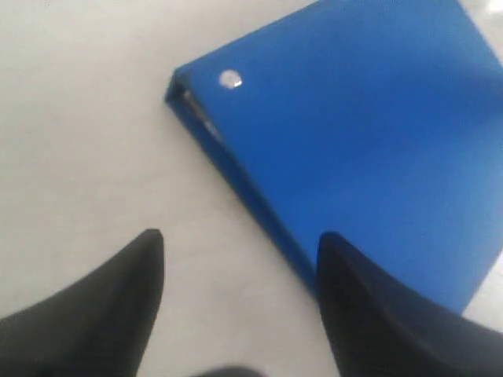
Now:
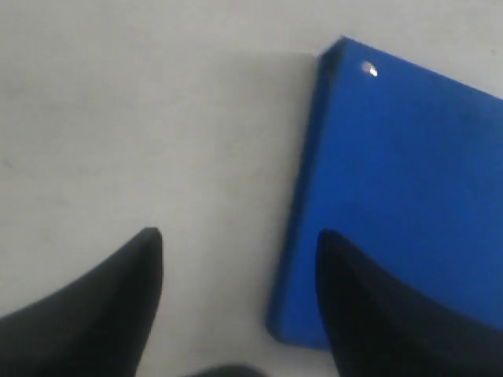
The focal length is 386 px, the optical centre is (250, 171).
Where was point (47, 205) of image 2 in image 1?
out of view
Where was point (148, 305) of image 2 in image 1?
on the gripper
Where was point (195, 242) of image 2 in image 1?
out of view
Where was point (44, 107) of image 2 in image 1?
out of view
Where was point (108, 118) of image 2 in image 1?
hidden
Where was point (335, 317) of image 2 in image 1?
on the gripper
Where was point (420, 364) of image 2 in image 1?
on the gripper
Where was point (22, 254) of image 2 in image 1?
out of view
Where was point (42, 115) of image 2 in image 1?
out of view
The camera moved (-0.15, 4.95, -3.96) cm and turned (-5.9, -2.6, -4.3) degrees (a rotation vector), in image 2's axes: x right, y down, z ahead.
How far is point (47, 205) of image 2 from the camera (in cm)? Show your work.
In image 1: out of view, so can't triangulate
Estimated depth ≈ 15.4 cm
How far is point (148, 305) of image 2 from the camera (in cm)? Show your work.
In image 1: it moves with the camera, so can't triangulate
Estimated depth ≈ 10.4 cm
